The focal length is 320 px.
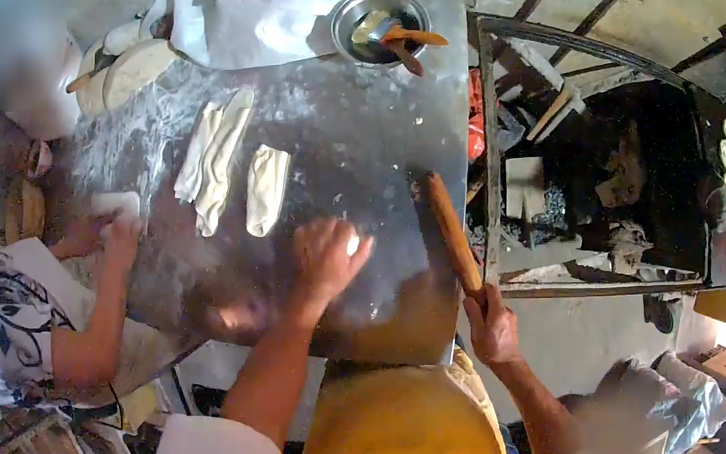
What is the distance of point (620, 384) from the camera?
1.000 m

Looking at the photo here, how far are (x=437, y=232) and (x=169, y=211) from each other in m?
0.533

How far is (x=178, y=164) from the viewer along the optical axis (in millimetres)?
577

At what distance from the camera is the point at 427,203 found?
1.687 feet

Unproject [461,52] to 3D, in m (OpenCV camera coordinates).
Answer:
(0.178, -0.337, 0.522)

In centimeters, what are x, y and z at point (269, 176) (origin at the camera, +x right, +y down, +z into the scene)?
(-16.1, -8.8, 52.9)

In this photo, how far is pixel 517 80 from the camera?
0.975 metres

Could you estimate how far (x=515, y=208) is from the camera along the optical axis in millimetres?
1053

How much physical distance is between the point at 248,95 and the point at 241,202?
0.208 metres

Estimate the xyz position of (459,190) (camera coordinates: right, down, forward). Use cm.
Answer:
(16.0, -6.2, 51.2)

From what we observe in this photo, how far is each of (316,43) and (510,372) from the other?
66.2cm

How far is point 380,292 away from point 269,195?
0.825ft

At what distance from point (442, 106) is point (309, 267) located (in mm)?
352

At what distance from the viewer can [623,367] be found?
102.0cm

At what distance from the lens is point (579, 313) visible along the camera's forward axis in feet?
3.786

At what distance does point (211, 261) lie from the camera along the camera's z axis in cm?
55.7

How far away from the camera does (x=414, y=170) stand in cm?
52.3

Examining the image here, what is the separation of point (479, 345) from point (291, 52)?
612mm
